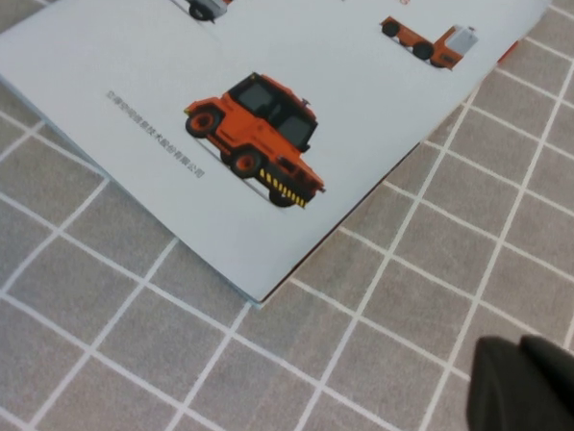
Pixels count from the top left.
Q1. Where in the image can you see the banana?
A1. I can't spot any banana.

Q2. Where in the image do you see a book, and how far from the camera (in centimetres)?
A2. (264, 95), 33.9 cm

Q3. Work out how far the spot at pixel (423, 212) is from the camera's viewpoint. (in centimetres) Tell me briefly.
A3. Around 32.0 cm.

